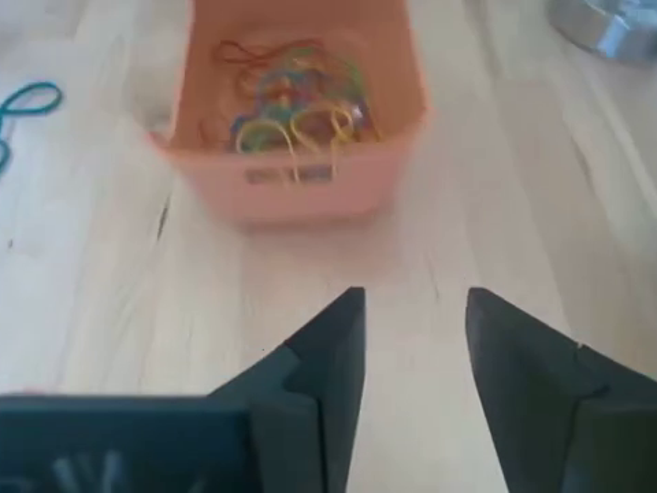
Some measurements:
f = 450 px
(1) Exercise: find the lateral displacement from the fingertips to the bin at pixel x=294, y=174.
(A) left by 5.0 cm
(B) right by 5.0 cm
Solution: (A) left by 5.0 cm
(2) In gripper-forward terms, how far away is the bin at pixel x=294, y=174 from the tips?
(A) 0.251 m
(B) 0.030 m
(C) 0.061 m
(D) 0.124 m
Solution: (D) 0.124 m
